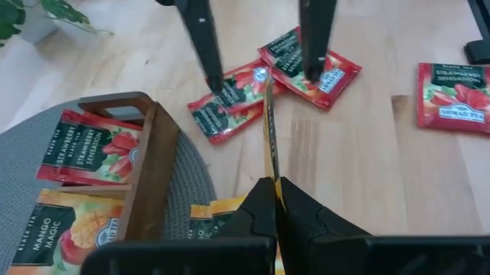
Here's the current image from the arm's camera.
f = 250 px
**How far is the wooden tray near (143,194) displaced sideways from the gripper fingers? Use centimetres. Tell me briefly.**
9.5 cm left, roughly.

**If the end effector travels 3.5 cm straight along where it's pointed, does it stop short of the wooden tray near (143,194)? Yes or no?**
yes

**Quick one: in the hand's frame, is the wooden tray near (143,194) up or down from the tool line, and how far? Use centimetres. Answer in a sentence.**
Shift 5.5 cm down to line up.

